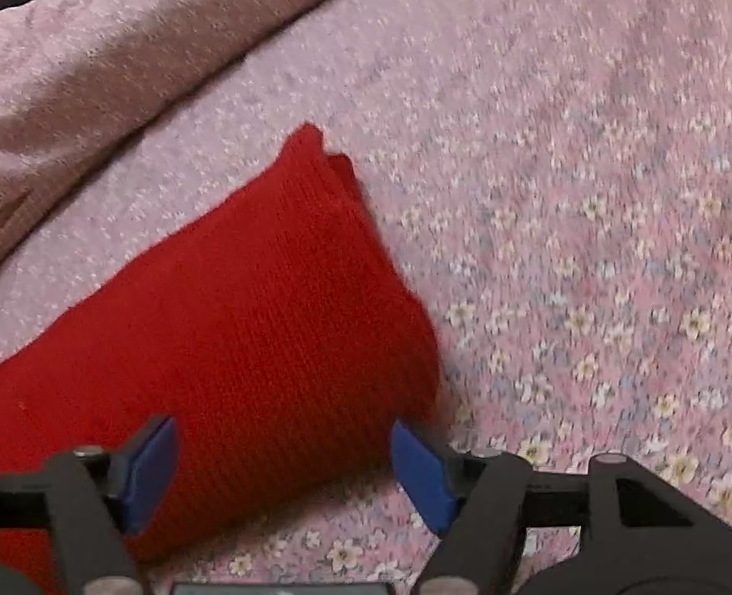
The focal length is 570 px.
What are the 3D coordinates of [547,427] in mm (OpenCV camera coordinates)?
(60, 42, 177)

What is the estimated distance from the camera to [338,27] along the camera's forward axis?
20.39 inches

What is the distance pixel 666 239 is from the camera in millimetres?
195

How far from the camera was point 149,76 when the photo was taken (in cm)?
56.6

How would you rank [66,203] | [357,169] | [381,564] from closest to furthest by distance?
[381,564]
[357,169]
[66,203]

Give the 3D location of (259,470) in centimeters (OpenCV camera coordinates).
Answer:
(-3.5, 5.8, 18.3)

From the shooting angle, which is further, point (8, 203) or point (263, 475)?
point (8, 203)

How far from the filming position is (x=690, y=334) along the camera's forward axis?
16.9cm

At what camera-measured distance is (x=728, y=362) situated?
15.5 cm

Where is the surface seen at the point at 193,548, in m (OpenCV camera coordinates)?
(-0.065, 0.100, 0.203)

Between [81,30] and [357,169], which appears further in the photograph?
[81,30]

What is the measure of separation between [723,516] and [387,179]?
23.5cm

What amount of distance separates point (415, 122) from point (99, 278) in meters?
0.275

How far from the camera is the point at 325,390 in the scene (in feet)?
0.576

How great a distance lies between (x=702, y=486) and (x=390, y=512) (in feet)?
0.337

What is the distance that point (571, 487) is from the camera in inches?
3.45

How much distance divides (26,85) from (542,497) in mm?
658

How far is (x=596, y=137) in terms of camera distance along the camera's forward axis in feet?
0.809

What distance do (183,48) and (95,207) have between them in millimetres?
201

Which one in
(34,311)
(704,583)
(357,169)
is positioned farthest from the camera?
(34,311)

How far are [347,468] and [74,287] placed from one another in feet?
1.145

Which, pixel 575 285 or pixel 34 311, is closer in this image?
pixel 575 285

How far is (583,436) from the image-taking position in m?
0.169
